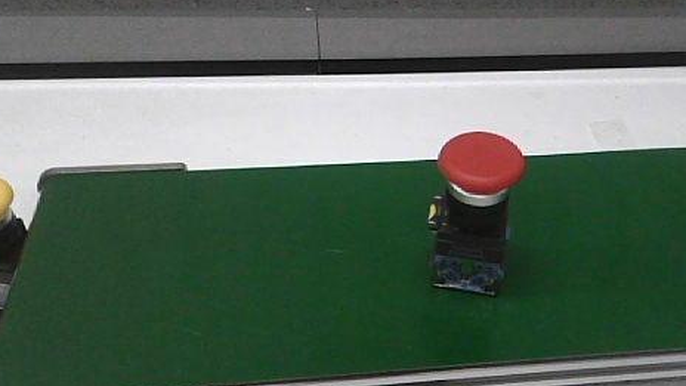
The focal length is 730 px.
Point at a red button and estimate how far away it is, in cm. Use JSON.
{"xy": [482, 163], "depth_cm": 31.8}
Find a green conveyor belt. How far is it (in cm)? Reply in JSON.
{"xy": [164, 281], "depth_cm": 35.8}
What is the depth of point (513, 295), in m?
0.364
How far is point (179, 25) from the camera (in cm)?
56.9
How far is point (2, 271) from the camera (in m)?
0.402
